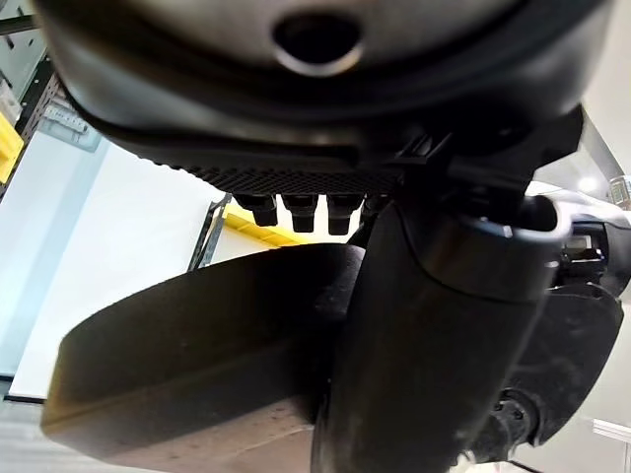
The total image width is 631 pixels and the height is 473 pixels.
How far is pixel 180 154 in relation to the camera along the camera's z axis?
61 mm

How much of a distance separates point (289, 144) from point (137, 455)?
124 millimetres

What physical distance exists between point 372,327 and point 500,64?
0.195 ft

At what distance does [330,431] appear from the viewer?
0.304ft

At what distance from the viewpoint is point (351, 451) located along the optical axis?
87 millimetres

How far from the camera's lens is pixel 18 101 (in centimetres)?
63.4

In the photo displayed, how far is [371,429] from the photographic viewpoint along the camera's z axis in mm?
82

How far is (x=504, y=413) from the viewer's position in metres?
0.130

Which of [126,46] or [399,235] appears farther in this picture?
[399,235]

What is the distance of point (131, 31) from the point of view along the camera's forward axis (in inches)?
1.77

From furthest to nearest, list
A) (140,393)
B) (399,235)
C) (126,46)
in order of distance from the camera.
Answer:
(140,393) → (399,235) → (126,46)

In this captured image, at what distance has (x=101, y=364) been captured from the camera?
105mm

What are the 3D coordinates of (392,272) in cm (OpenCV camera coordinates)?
(1.5, 0.5, 7.0)

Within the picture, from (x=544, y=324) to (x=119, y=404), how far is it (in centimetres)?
15.9

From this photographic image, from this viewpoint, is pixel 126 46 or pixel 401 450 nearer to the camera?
pixel 126 46

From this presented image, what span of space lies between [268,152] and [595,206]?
7.10 inches

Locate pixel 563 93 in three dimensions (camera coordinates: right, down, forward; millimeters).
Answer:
(42, -29, 52)

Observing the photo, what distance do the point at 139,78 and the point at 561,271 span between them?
0.168m

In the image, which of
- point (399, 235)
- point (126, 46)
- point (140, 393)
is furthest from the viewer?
point (140, 393)

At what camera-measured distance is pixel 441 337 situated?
67 millimetres

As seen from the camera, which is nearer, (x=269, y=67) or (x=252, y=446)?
(x=269, y=67)

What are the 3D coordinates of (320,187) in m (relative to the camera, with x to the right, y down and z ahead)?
(-0.002, -0.017, 0.076)

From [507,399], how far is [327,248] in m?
0.101
